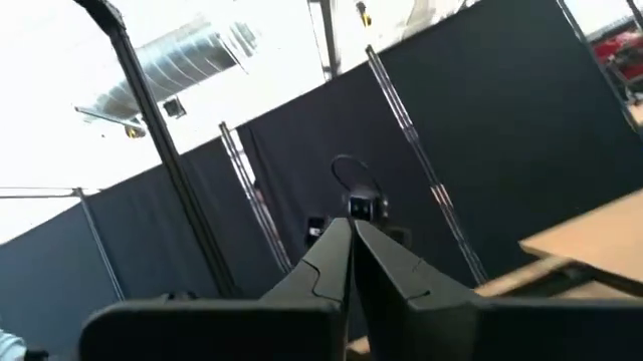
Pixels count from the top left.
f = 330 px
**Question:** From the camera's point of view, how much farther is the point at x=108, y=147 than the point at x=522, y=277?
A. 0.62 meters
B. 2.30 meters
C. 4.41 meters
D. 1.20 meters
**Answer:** B. 2.30 meters

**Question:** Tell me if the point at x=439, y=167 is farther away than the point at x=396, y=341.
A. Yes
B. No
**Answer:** A. Yes

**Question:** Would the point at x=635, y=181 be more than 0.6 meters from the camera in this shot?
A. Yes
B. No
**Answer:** A. Yes

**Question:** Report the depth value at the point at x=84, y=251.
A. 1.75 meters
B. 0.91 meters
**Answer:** A. 1.75 meters

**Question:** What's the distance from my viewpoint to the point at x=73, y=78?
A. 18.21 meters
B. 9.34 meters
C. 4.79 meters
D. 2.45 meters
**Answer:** D. 2.45 meters

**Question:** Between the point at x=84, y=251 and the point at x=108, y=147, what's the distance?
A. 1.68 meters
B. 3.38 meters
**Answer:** A. 1.68 meters

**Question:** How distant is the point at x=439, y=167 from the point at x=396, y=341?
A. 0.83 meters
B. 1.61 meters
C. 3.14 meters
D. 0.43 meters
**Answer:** B. 1.61 meters

